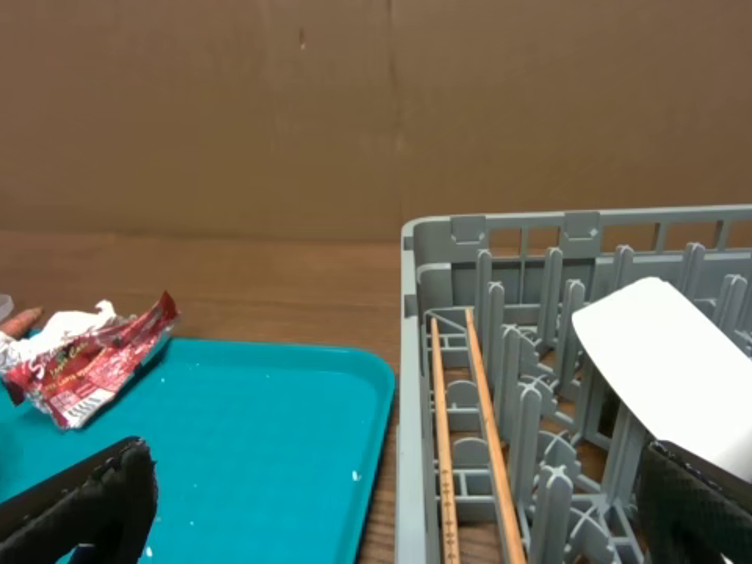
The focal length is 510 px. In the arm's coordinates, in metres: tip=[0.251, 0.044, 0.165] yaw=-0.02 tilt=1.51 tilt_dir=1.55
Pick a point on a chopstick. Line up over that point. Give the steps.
Chopstick: pixel (505, 506)
Where the gripper would land: below the picture
Offset right in the picture ~ 0.047 m
Offset up in the picture ~ 0.100 m
Picture right, in the arm's axes = (cos(yaw), sin(yaw)) = (cos(-0.02), sin(-0.02)) = (1.000, -0.020)
Picture up, in the arm's axes = (-sin(yaw), cos(yaw)) = (0.020, 1.000)
Move = offset right * picture right + offset up * picture up = 0.047 * (1.000, -0.020) + 0.100 * (0.020, 1.000) = (0.049, 0.099) m
New position = tip + move = (0.251, 0.044) + (0.049, 0.099) = (0.300, 0.143) m
Distance to move = sqrt(0.049**2 + 0.099**2) = 0.110 m
Lined up to begin with (within 0.02 m)? 0.110 >= 0.02, so no
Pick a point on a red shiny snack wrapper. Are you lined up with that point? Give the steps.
Red shiny snack wrapper: pixel (74, 378)
Where the gripper would land: below the picture
Offset right in the picture ~ -0.248 m
Offset up in the picture ~ 0.230 m
Picture right, in the arm's axes = (cos(yaw), sin(yaw)) = (cos(-0.02), sin(-0.02)) = (1.000, -0.020)
Picture up, in the arm's axes = (-sin(yaw), cos(yaw)) = (0.020, 1.000)
Move = offset right * picture right + offset up * picture up = -0.248 * (1.000, -0.020) + 0.230 * (0.020, 1.000) = (-0.243, 0.235) m
New position = tip + move = (0.251, 0.044) + (-0.243, 0.235) = (0.008, 0.279) m
Distance to move = sqrt((-0.243)**2 + 0.235**2) = 0.338 m
Lined up (within 0.02 m)? 0.338 >= 0.02, so no
